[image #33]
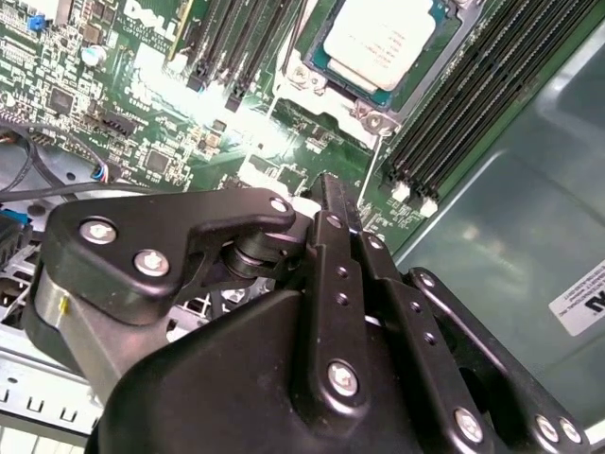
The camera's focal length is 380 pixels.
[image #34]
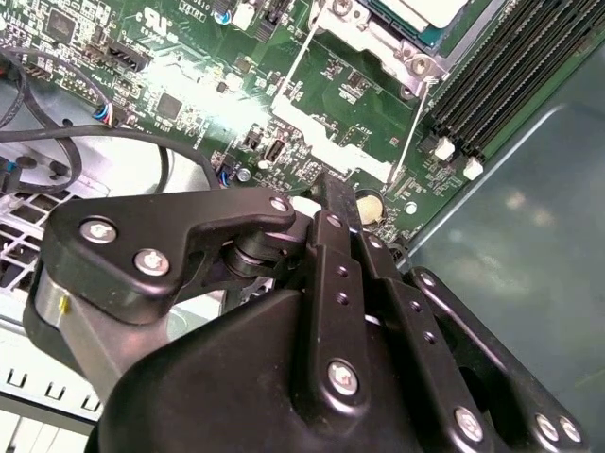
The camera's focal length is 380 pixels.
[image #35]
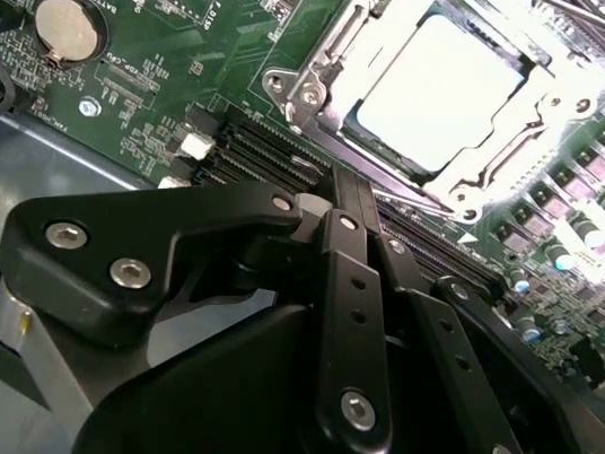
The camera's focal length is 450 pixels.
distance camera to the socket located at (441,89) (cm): 14.9
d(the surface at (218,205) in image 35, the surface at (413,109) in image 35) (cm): 8.5
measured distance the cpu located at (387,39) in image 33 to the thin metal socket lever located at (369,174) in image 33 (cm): 7.4
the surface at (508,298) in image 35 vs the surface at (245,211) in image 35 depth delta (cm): 8.9
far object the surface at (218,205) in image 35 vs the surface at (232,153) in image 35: surface at (232,153) in image 35
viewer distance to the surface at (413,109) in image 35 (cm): 15.3
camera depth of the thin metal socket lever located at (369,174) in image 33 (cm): 22.3
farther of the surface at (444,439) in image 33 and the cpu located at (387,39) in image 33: cpu located at (387,39) in image 33
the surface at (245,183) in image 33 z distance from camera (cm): 23.1
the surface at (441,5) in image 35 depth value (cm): 13.7
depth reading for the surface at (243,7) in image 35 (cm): 14.6
